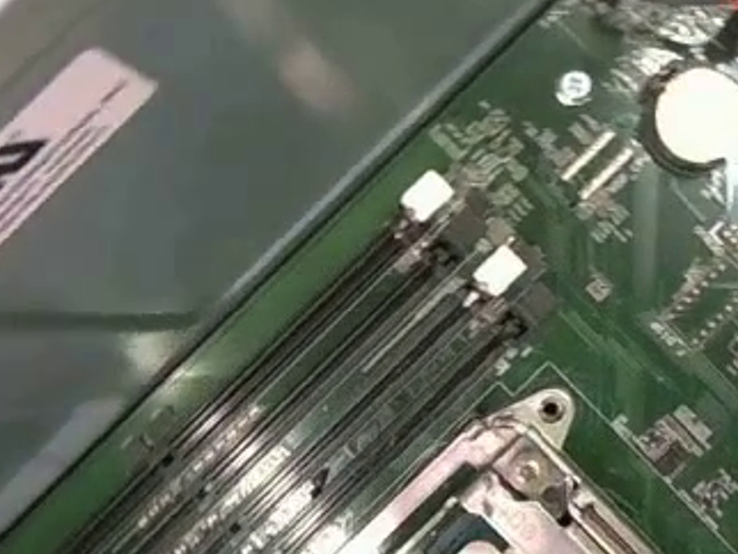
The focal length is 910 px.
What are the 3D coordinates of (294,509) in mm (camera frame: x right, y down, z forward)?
(-16, 51, 200)

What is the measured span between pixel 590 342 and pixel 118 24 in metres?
0.14

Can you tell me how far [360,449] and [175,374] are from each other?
4.4 centimetres

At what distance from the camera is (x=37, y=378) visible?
0.487ft

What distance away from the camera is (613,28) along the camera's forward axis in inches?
7.72

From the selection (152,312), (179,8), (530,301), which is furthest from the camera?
(530,301)

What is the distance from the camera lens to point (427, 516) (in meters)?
0.19

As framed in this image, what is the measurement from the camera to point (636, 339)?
193 millimetres

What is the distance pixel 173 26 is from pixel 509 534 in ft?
0.43

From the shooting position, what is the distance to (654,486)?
7.52 inches

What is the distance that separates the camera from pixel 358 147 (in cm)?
18.4

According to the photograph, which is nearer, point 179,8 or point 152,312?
point 179,8

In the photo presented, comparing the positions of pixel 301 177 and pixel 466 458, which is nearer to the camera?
pixel 301 177

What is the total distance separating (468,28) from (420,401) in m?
0.08

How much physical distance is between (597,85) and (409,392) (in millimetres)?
79

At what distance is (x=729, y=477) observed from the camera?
189 millimetres

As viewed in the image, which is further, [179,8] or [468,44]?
[468,44]

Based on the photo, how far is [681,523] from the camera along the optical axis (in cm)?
19.0

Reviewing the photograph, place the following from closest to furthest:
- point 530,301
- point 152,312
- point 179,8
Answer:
1. point 179,8
2. point 152,312
3. point 530,301

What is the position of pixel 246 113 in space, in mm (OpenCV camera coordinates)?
(-16, -22, 125)

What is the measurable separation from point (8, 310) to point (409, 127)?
10.0 cm

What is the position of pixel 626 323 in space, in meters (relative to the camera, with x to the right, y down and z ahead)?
(0.057, 0.010, 0.193)

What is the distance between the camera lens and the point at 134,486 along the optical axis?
0.20 meters
